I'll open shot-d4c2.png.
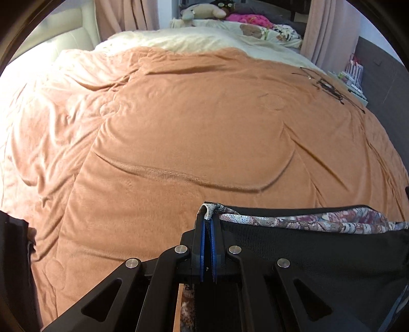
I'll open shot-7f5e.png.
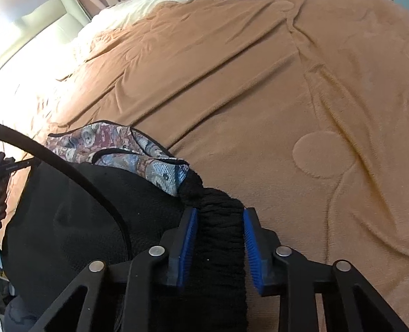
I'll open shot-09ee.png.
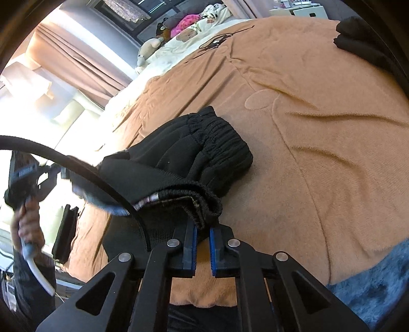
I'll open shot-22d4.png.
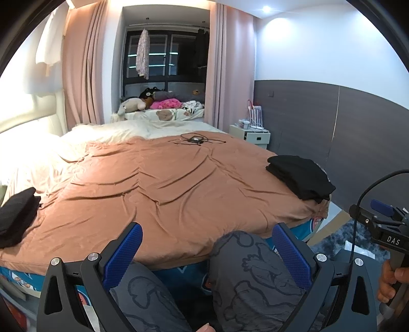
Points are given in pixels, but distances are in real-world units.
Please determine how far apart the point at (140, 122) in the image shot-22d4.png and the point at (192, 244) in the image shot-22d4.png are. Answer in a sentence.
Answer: Measured point to point, the point at (140, 122) in the image shot-22d4.png and the point at (192, 244) in the image shot-22d4.png are 132.0 cm apart.
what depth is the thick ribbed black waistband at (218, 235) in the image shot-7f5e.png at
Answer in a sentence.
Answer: Looking through the camera, the thick ribbed black waistband at (218, 235) in the image shot-7f5e.png is about 11.2 cm away.
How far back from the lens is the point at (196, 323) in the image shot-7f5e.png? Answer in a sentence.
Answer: From the lens, the point at (196, 323) in the image shot-7f5e.png is about 9.1 cm away.
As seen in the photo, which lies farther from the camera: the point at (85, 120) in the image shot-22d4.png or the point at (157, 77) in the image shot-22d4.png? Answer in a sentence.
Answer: Of the point at (85, 120) in the image shot-22d4.png and the point at (157, 77) in the image shot-22d4.png, the more distant from the viewpoint is the point at (157, 77) in the image shot-22d4.png.
